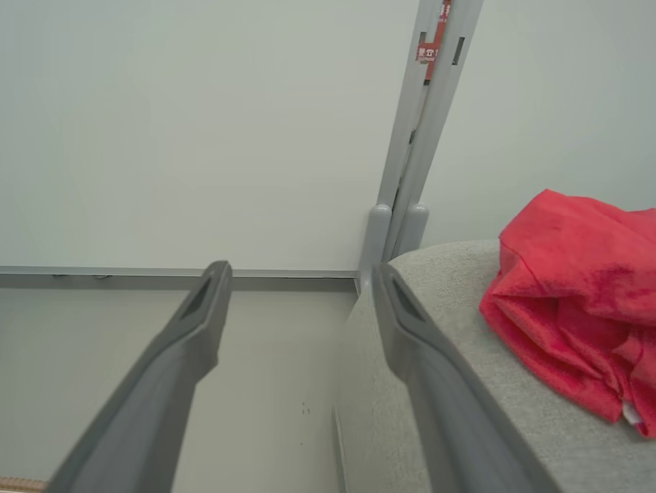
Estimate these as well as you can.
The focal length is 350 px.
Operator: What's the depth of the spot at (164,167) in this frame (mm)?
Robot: 542
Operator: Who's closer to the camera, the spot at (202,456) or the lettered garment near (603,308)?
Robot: lettered garment near (603,308)
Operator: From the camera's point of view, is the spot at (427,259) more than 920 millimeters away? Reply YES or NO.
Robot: NO.
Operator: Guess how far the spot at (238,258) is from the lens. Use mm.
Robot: 674
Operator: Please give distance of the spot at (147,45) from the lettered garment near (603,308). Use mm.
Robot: 549
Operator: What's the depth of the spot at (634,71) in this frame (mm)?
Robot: 551
